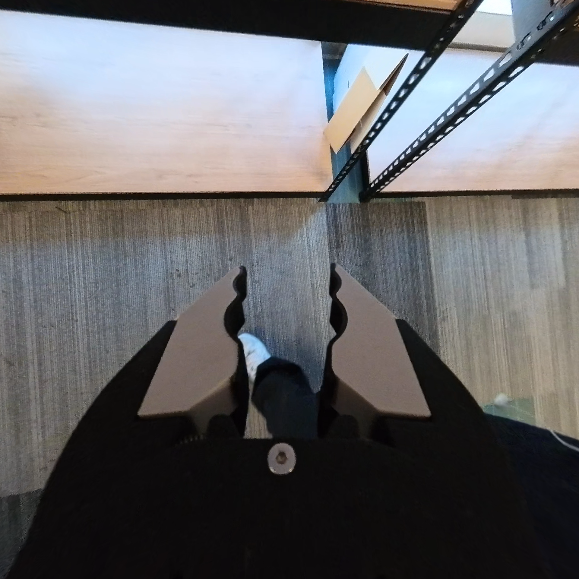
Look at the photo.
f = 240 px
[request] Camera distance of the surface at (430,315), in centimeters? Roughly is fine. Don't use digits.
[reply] one hundred five centimetres
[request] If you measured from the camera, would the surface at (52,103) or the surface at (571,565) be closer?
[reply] the surface at (571,565)
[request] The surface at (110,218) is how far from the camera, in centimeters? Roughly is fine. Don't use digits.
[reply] eighty-six centimetres
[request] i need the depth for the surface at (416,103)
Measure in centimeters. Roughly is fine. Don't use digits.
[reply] ninety-eight centimetres
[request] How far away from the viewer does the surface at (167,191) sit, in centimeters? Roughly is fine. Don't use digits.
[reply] eighty-one centimetres
